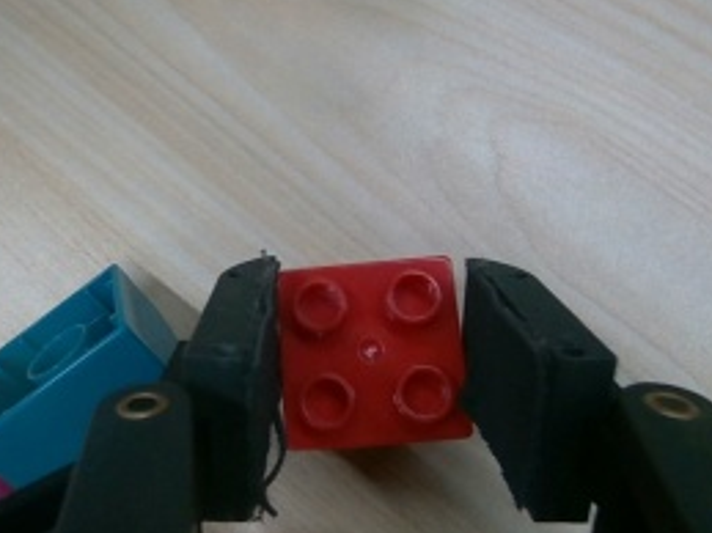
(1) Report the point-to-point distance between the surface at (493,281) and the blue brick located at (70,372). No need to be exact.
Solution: Looks like 6 centimeters.
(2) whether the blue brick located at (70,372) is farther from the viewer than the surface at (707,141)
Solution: No.
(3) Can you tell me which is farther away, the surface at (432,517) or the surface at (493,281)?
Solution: The surface at (432,517), I'd say.
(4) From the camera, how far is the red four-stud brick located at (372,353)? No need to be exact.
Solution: The red four-stud brick located at (372,353) sits about 9 centimeters away.
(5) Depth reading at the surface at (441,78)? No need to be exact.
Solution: 14 centimeters from the camera.
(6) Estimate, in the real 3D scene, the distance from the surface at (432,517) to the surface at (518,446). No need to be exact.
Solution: They're about 5 centimeters apart.
